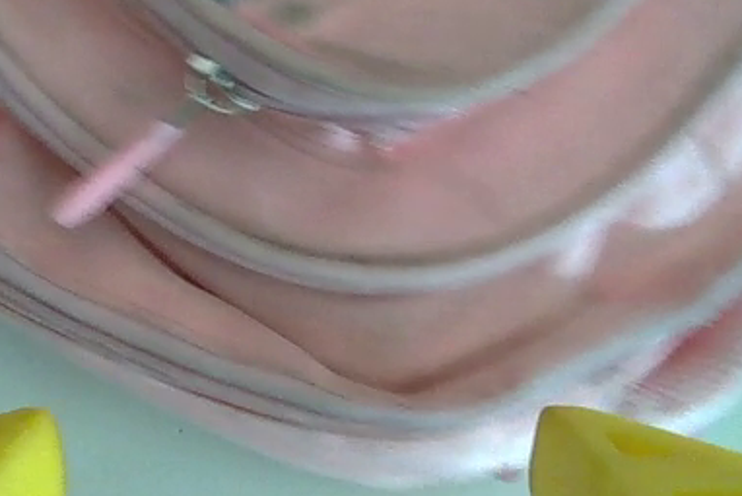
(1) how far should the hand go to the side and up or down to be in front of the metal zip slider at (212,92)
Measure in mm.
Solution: The move is 18 mm left and 13 mm up.
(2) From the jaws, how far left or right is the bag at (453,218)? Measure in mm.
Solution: Close to 36 mm right.
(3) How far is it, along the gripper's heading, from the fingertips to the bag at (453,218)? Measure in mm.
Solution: Close to 83 mm.
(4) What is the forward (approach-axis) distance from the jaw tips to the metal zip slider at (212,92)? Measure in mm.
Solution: I'd say 89 mm.
